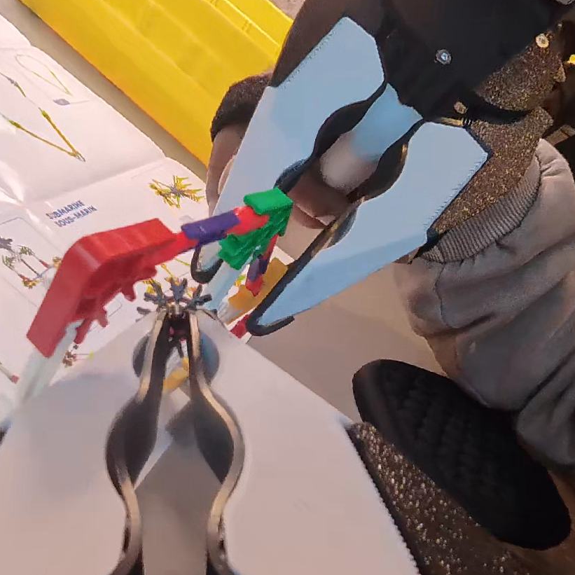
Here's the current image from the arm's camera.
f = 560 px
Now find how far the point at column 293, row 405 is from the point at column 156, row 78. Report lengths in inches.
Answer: I'd say 18.0 in.
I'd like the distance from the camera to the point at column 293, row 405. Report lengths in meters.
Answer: The point at column 293, row 405 sits about 0.102 m away.
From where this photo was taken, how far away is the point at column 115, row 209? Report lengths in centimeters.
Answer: The camera is 36.5 cm from the point at column 115, row 209.
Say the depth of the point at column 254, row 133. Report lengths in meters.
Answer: Maybe 0.186 m.
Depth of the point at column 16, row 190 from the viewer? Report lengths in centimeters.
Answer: It's roughly 31.3 cm from the lens.
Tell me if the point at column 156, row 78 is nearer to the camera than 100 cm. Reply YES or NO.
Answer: YES
